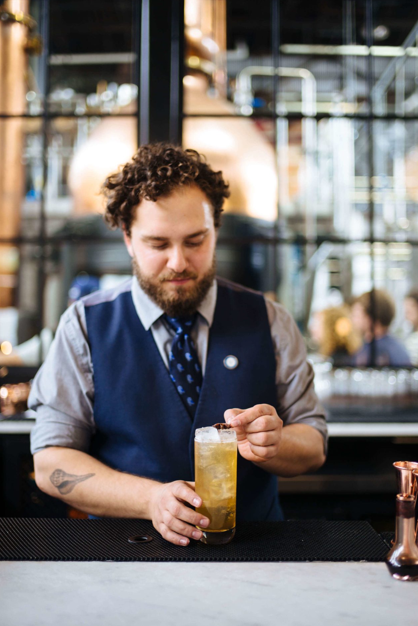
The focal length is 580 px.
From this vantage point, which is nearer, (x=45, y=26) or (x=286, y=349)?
(x=286, y=349)

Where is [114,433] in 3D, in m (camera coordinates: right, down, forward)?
(-0.22, 0.28, 1.37)

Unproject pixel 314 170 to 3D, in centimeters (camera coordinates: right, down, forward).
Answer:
(154, -208, 840)

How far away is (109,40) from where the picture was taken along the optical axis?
26.0 feet

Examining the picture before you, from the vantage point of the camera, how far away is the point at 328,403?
2.87 metres

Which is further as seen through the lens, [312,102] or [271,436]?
[312,102]

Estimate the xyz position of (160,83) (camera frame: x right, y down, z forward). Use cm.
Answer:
(-21, -102, 256)

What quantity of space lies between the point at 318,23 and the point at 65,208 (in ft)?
12.9

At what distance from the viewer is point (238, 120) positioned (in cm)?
235

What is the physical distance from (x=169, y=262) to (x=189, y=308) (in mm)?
128

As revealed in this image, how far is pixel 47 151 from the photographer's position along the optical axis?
3249 mm

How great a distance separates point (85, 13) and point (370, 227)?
5727mm

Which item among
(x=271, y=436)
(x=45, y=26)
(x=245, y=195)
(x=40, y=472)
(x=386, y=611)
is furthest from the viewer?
(x=45, y=26)

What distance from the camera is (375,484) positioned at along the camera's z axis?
241cm

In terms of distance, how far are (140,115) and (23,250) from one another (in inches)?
227

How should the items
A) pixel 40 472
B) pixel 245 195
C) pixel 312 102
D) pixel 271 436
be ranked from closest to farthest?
1. pixel 271 436
2. pixel 40 472
3. pixel 245 195
4. pixel 312 102

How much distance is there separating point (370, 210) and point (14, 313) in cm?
531

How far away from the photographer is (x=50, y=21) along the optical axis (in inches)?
278

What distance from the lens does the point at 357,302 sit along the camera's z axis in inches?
186

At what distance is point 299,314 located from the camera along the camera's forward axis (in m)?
9.11

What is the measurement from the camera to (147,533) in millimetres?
1042

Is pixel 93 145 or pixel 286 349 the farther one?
pixel 93 145

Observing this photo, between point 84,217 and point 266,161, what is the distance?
2.36m
